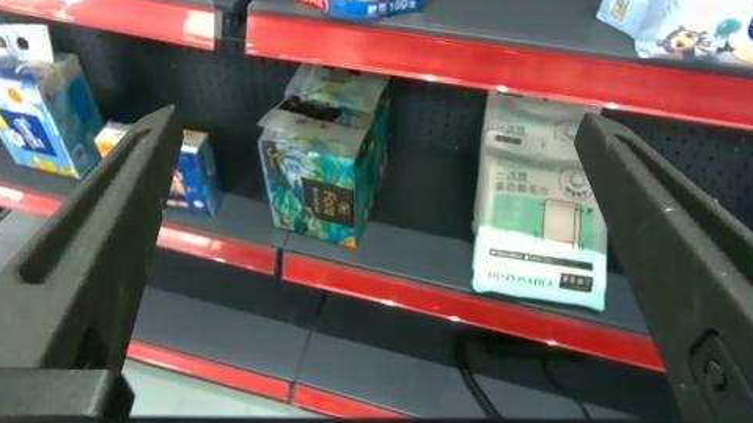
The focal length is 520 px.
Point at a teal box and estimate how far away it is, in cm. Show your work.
Position in the image: (35, 96)
Edge pixels: (17, 58), (65, 174)
Apparent size = √((65 - 17)² + (174 - 58)²) = 126 px
Physical size ≈ 18.6 cm
Distance = focal length × physical size / apparent size = 520 × 18.6 / 126 = 76.8 cm
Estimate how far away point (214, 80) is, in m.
0.893
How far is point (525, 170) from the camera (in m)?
0.737
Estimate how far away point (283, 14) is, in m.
0.488
